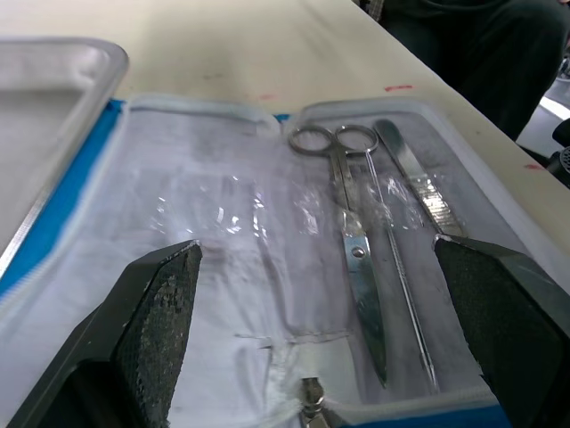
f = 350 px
measured depth of the spot at pixel x=329, y=113 - 192 mm.
the thin probe depth estimate - 119 mm.
flat handle in frame - Yes.
the spot at pixel x=362, y=96 range from camera - 227 mm.
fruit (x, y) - Not visible.
